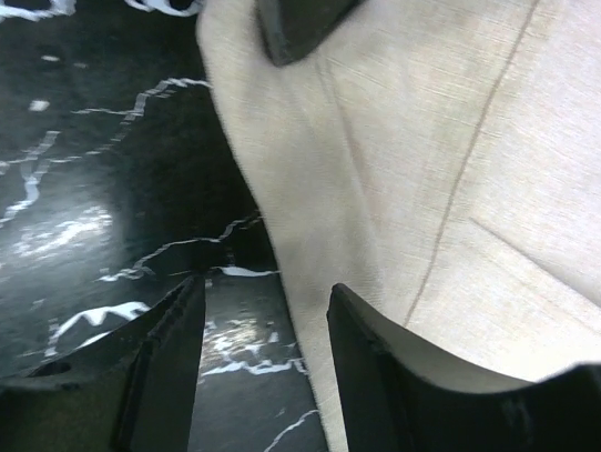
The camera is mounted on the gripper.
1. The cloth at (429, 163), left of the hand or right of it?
Right.
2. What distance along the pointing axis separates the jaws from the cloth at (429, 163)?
About 2.1in.
